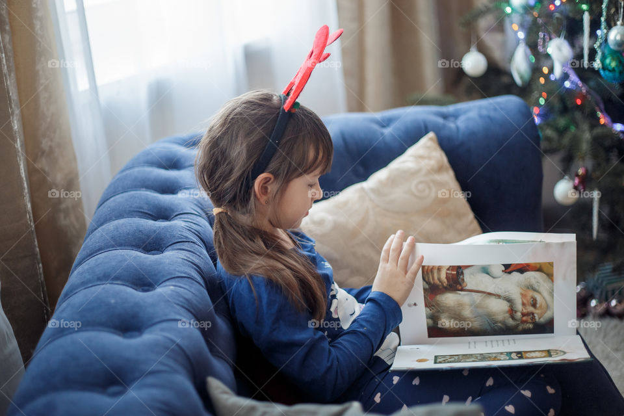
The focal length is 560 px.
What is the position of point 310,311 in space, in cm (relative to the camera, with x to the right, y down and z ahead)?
(0, 19, 103)

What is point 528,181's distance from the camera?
1.58 meters

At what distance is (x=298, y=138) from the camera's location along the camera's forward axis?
1.02 meters

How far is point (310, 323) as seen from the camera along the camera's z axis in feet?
3.31

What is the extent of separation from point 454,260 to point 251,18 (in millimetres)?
1366

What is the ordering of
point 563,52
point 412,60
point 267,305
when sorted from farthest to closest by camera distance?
point 412,60
point 563,52
point 267,305

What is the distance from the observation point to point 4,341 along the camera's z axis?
3.68 feet

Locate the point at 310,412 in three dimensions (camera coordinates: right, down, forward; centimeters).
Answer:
(0, 26, 72)

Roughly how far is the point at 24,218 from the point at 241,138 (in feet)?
2.18

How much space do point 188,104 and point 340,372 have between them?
1241 mm

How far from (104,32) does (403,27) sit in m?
1.42

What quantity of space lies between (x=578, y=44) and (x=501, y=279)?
1.20 metres

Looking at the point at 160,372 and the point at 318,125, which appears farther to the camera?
the point at 318,125

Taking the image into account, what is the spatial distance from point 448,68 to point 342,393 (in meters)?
2.03

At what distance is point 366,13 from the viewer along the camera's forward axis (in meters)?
2.36

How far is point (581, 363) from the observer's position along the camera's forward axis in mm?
1130

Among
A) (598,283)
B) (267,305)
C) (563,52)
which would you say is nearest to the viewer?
(267,305)

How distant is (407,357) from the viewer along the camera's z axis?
105cm

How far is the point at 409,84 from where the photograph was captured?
8.68ft

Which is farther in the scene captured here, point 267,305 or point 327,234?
point 327,234

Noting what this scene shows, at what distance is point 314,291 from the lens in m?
1.02

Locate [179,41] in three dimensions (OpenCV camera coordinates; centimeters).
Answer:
(-44, -55, 184)

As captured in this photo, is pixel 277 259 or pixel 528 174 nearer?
pixel 277 259
